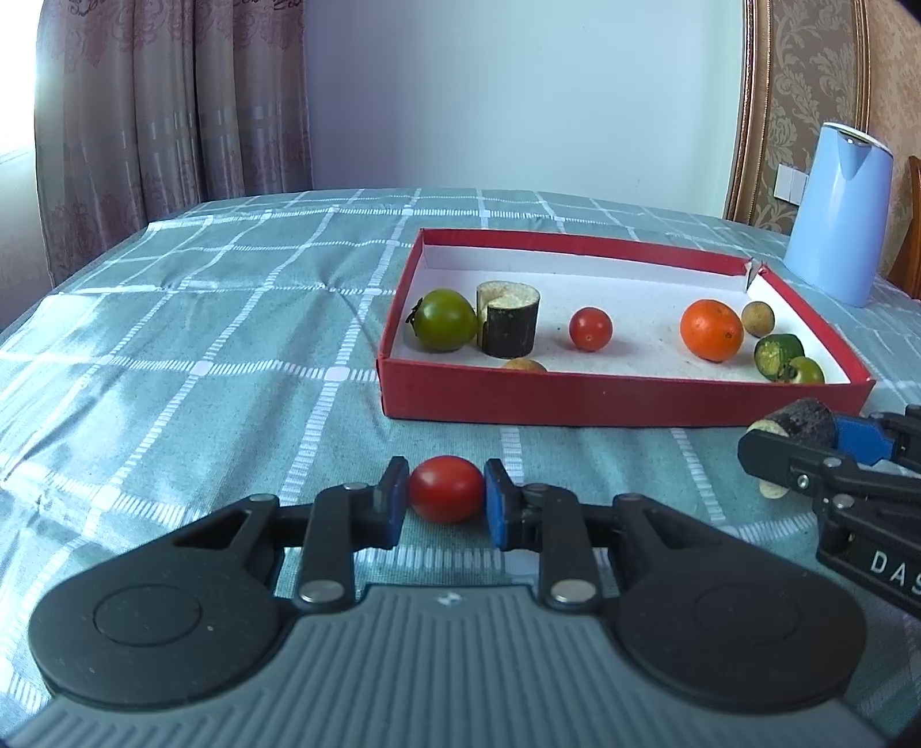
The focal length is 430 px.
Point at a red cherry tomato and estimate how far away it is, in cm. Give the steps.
Position in the image: (446, 487)
Endpoints: (446, 455), (446, 523)
Size in pixels = 523 - 455 = 68 px
Physical size: about 2.4 cm
Distance = focal length * physical size / size in pixels = 430 * 2.4 / 68 = 15.2 cm
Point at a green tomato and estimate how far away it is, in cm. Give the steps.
Position in the image: (442, 320)
Endpoints: (425, 296), (462, 346)
Size in pixels = sqrt((462 - 425)^2 + (346 - 296)^2) = 62 px
Physical size: about 3.5 cm
Distance = focal length * physical size / size in pixels = 430 * 3.5 / 62 = 24.3 cm
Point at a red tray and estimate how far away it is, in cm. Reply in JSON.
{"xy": [644, 380], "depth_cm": 17.7}
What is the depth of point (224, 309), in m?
0.294
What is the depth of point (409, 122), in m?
1.093
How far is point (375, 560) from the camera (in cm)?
14.1
